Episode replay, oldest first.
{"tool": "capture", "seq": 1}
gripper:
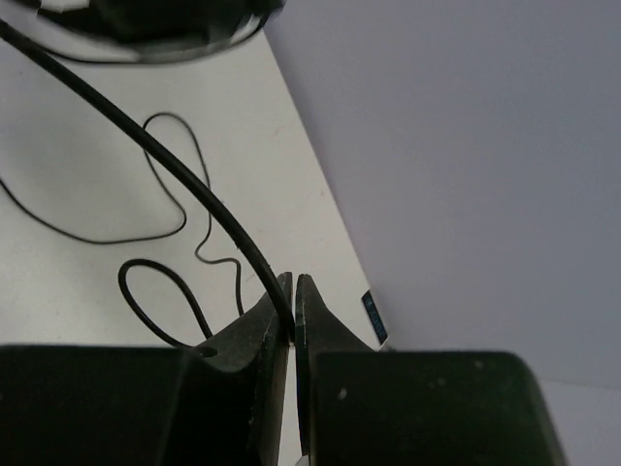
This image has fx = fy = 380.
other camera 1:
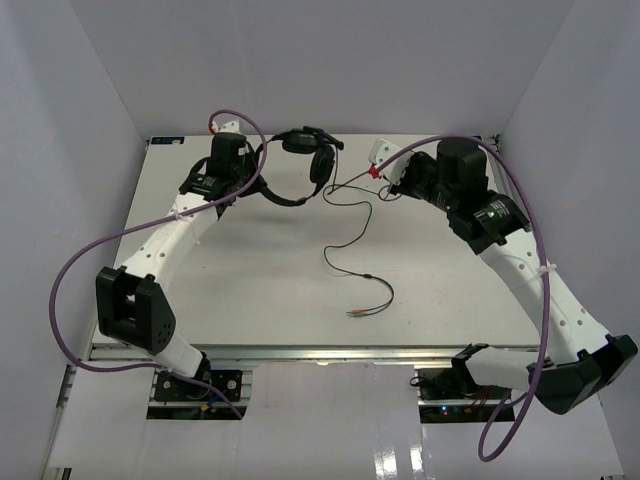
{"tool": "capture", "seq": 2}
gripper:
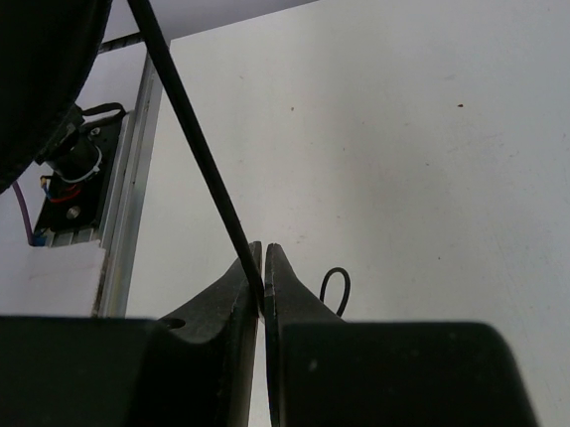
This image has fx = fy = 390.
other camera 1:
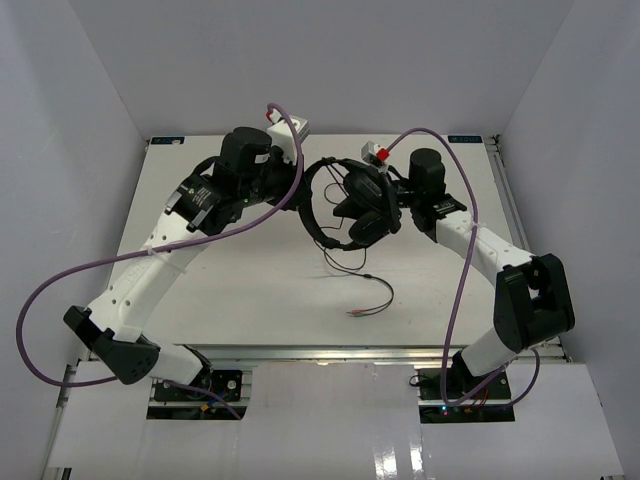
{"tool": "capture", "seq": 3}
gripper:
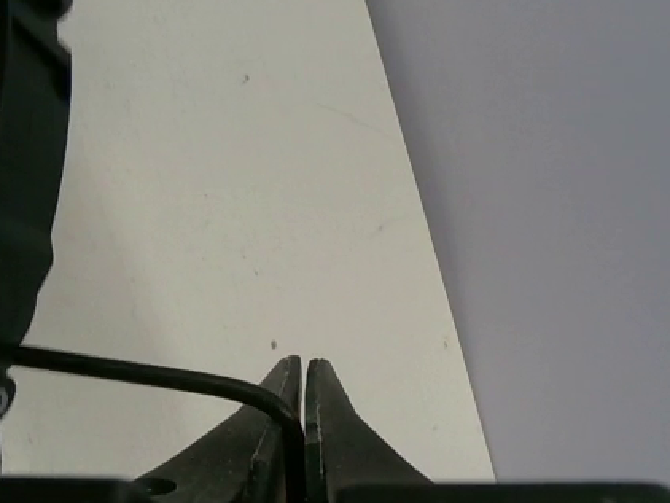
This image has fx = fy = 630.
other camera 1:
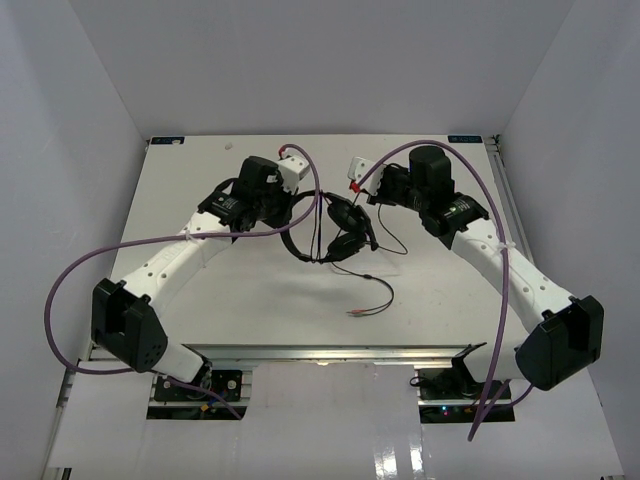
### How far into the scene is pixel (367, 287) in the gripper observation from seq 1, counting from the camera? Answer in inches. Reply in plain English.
The photo places pixel (367, 287) in the gripper observation from seq 1 at a depth of 28.8 inches.

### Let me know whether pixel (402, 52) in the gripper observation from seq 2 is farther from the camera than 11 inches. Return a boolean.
true

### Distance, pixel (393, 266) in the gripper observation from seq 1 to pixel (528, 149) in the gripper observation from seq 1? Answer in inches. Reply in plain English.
Pixel (393, 266) in the gripper observation from seq 1 and pixel (528, 149) in the gripper observation from seq 1 are 11.6 inches apart.

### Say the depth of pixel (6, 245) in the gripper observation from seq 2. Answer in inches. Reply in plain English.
Pixel (6, 245) in the gripper observation from seq 2 sits 20.5 inches from the camera.

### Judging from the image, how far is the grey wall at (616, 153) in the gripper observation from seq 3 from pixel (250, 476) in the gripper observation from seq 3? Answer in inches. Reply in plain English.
A string stretched from the grey wall at (616, 153) in the gripper observation from seq 3 to pixel (250, 476) in the gripper observation from seq 3 would measure 19.1 inches.

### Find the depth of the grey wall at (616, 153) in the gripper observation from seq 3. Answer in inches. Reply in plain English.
Along the camera's viewing axis, the grey wall at (616, 153) in the gripper observation from seq 3 is 19.3 inches out.

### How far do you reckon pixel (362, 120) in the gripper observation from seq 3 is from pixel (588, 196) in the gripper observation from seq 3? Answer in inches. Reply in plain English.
The direct distance between pixel (362, 120) in the gripper observation from seq 3 and pixel (588, 196) in the gripper observation from seq 3 works out to 8.2 inches.

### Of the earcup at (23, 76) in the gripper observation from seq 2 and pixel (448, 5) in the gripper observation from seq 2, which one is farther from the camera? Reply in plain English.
Between pixel (448, 5) in the gripper observation from seq 2 and the earcup at (23, 76) in the gripper observation from seq 2, the greater distance from the camera belongs to pixel (448, 5) in the gripper observation from seq 2.

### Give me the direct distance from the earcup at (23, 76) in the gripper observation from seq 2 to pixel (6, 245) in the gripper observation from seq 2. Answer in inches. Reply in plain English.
Pixel (6, 245) in the gripper observation from seq 2 lies at a distance from the earcup at (23, 76) in the gripper observation from seq 2 of about 19.9 inches.

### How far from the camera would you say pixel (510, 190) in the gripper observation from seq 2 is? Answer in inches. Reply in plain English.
Looking through the camera, pixel (510, 190) in the gripper observation from seq 2 is about 15.6 inches away.

